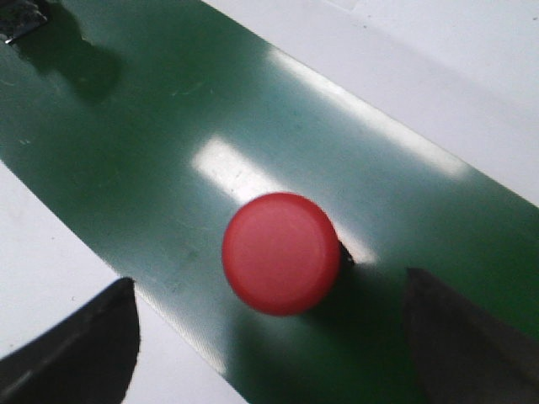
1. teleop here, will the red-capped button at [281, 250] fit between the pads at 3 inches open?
yep
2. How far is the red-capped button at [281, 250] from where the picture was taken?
About 11.7 centimeters from the camera.
